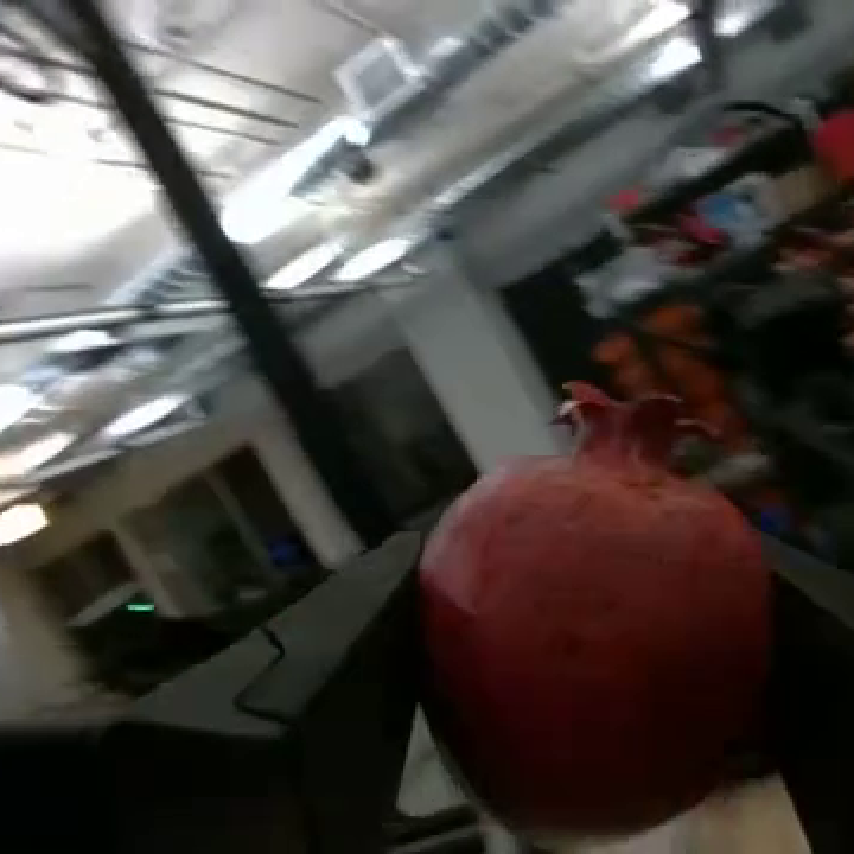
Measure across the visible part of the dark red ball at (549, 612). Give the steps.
Actual span ~ 4.0 cm
Edges: (421, 612), (769, 612)
Apparent span = 769 - 421 = 348 px
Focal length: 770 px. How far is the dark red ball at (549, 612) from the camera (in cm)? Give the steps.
Depth = focal length * actual span / apparent span = 770 * 4.0 / 348 = 8.9 cm
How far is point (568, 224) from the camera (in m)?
4.482
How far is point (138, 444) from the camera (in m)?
4.803
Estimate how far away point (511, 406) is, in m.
4.726
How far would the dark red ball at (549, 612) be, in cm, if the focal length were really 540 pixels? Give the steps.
Depth = focal length * actual span / apparent span = 540 * 4.0 / 348 = 6.2 cm
